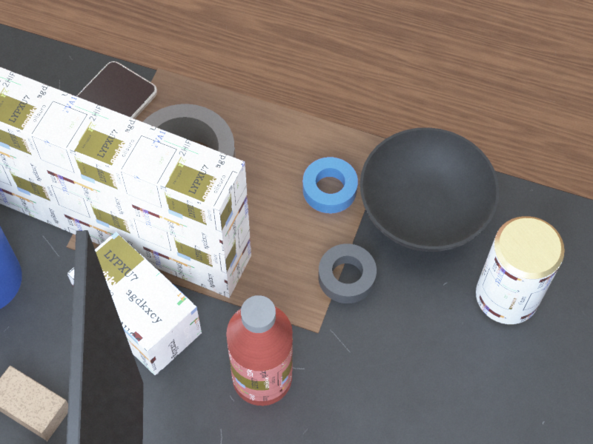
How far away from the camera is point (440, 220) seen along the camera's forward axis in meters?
1.17

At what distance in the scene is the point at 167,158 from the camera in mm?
975

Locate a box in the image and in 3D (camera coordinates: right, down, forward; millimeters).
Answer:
[31,403], at (-255, 175, 1048)

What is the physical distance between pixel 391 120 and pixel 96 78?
0.98 metres

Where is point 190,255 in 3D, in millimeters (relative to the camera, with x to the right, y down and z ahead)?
(-104, 33, 1072)

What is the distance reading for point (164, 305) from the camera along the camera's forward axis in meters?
1.05

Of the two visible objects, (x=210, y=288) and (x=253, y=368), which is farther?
(x=210, y=288)

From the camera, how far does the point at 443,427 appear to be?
106.9 cm

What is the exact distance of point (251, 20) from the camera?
7.340 feet

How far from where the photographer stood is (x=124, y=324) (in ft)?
3.40

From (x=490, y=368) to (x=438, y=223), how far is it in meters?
0.17

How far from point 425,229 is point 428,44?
1.12 m

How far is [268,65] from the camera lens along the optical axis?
218.6 cm

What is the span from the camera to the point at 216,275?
1090 millimetres

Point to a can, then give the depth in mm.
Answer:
(519, 269), 1014 mm

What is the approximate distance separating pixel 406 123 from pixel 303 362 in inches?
43.32

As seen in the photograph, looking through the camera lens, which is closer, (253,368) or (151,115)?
(253,368)

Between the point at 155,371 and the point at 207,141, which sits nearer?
the point at 155,371

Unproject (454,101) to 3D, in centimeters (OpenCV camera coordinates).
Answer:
(31.3, -24.0, 215.0)
